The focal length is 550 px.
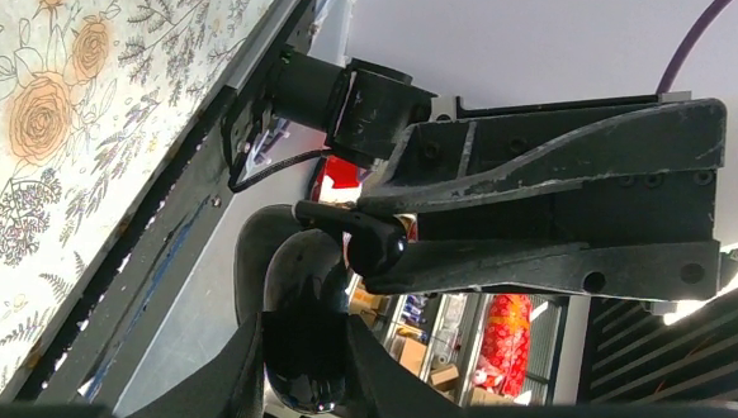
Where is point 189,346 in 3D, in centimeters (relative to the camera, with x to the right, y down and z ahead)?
(-19.3, 14.8, 56.3)

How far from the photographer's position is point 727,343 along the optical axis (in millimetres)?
3180

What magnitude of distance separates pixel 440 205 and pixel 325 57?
624 millimetres

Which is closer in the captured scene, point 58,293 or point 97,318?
point 58,293

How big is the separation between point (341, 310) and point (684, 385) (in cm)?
384.6

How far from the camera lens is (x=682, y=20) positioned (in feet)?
2.305

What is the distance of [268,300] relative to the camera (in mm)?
134

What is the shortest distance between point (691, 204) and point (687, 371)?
12.346ft

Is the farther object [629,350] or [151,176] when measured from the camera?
[629,350]

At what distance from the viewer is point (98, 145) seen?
0.907 feet

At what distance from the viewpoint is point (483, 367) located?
399.9 centimetres

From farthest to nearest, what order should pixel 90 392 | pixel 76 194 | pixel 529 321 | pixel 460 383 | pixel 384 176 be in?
pixel 529 321 > pixel 460 383 > pixel 90 392 > pixel 76 194 > pixel 384 176

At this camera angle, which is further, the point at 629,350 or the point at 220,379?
the point at 629,350

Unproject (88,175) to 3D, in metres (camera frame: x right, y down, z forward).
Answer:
(-0.148, -0.018, 0.276)

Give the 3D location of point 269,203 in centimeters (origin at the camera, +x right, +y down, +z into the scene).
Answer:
(-13.0, -0.7, 70.0)

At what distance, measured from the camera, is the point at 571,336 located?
14.880 ft

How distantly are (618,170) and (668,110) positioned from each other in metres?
0.024

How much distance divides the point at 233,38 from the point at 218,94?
0.044 metres

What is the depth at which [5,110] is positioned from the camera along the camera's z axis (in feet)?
0.668

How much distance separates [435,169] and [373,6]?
67.2cm

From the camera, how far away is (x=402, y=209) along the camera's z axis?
0.478 feet

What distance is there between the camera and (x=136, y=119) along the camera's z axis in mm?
306

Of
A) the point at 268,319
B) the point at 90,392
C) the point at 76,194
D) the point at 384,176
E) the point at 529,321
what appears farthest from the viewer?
the point at 529,321
